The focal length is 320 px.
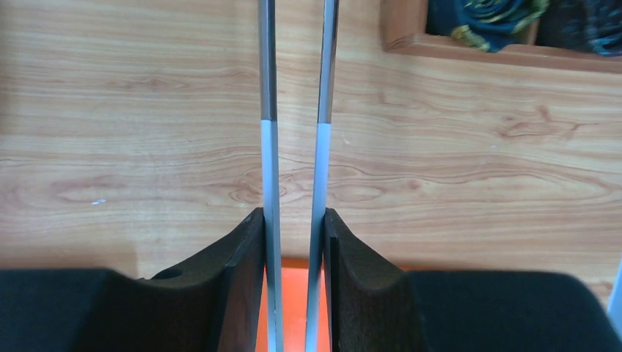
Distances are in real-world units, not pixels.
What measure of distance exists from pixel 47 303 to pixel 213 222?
0.234 metres

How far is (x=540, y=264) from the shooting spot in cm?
32.9

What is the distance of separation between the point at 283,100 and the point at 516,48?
6.68 inches

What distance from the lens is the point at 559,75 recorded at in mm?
283

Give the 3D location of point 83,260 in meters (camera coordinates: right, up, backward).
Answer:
(-0.178, -0.069, -0.247)

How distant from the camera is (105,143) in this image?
23.1 centimetres

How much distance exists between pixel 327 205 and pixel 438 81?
5.56 inches

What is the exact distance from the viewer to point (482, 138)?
28.4 centimetres

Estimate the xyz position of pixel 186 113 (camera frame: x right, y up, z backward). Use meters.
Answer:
(-0.091, 0.046, -0.236)

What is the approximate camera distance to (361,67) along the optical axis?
0.251 metres

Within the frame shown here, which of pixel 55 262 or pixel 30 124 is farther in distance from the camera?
pixel 55 262

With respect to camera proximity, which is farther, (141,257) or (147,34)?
(141,257)

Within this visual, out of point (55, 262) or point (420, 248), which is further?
point (420, 248)

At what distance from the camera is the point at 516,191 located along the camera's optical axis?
30.4 centimetres

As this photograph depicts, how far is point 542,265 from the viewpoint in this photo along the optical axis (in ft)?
1.083

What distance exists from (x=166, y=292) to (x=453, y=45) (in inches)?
8.96

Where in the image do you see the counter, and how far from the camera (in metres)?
(147, 110), 0.231 metres

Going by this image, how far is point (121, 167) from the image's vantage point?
237 millimetres
